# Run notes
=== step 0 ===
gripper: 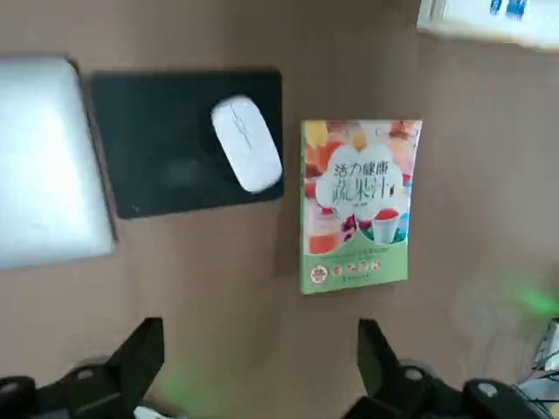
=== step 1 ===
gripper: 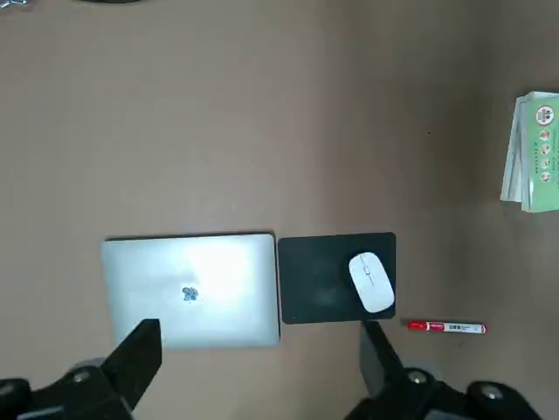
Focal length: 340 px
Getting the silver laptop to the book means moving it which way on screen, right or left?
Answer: right
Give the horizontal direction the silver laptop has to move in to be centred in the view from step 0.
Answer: right
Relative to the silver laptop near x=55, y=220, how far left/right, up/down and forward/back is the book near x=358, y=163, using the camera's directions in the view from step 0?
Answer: 35.5cm to the right, 7.6cm up and 9.1cm forward
